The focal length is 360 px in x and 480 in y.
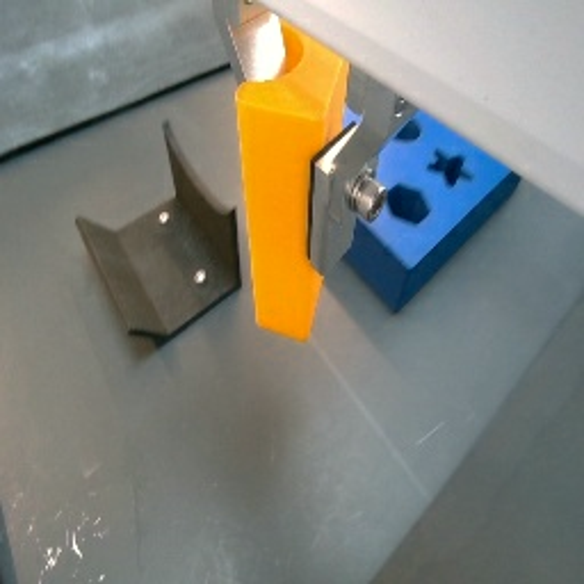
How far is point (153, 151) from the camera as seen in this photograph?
17.27 inches

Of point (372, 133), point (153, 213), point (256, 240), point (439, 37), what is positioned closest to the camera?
point (439, 37)

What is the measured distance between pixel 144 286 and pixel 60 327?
0.08 m

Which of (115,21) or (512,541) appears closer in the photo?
(512,541)

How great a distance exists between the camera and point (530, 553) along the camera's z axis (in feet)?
0.62

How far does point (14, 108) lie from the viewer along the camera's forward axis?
0.42 metres

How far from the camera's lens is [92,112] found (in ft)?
1.50

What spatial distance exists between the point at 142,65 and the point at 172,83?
4.1 cm

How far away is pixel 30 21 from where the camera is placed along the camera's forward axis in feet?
1.40

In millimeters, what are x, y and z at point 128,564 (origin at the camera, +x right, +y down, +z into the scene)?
(-103, 135, 232)

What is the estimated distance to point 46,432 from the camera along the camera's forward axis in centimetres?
27.1

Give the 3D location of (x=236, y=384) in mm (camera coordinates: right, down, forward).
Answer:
(-41, 58, 296)

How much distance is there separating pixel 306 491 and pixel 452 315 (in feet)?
0.61

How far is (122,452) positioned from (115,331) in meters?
0.09

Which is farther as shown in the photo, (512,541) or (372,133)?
(512,541)

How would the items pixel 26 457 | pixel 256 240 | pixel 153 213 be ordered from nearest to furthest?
pixel 256 240 < pixel 26 457 < pixel 153 213

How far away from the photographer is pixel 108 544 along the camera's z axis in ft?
0.78

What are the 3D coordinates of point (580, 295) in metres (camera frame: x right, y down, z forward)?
(0.295, 0.003, 0.352)

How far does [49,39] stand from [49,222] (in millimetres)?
191

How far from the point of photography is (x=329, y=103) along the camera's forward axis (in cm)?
11.6

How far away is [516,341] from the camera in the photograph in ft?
1.06

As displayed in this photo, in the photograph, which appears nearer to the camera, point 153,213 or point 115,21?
point 153,213

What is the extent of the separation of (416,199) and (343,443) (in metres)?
0.19
